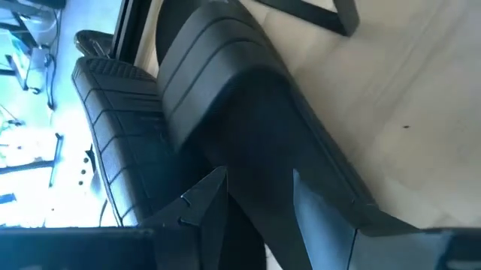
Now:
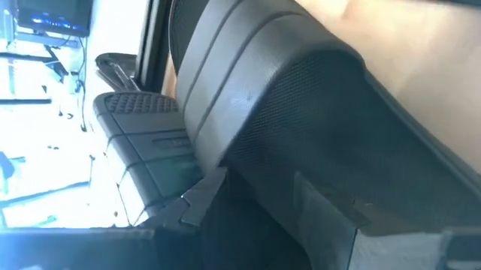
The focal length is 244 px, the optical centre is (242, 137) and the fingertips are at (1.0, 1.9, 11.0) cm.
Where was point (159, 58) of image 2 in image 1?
[133, 40]
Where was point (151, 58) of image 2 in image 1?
[126, 38]
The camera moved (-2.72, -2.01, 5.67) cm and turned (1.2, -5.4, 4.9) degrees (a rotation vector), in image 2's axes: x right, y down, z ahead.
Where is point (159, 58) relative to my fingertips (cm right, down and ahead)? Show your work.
Match in image 1: (133, 40)
Lens distortion: small
Without the rotation = (133, 40) rotated by (-1.2, 5.4, -4.9) degrees = (153, 58)
Shift in x = 153 - 159 = -6 px, too small to triangulate
Depth ~ 22.3 cm
Right of the camera = (x - centre x) * depth / focal length = (159 - 242) * 22.3 / 244 = -7.6 cm
Down from the camera = (y - centre y) * depth / focal length = (58 - 137) * 22.3 / 244 = -7.2 cm
From the fingertips = (right, down, depth) - fingertips = (-7.6, -7.2, 22.3) - (1.0, 1.9, 11.0) = (-8.6, -9.1, 11.3) cm
If I closed now, would that point be between the fingertips? no
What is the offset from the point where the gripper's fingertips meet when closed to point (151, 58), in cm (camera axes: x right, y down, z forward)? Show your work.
Match in image 1: (126, 38)
Lens distortion: small
Without the rotation = (126, 38) rotated by (-1.2, 5.4, -4.9) degrees = (146, 57)
Shift in x = 146 - 151 = -5 px, too small to triangulate
Depth ~ 22.0 cm
Right of the camera = (x - centre x) * depth / focal length = (151 - 242) * 22.0 / 244 = -8.2 cm
Down from the camera = (y - centre y) * depth / focal length = (58 - 137) * 22.0 / 244 = -7.1 cm
From the fingertips = (right, down, depth) - fingertips = (-8.2, -7.1, 22.0) - (1.0, 1.9, 11.0) = (-9.2, -9.0, 11.0) cm
If I closed now, would that point be between the fingertips? no
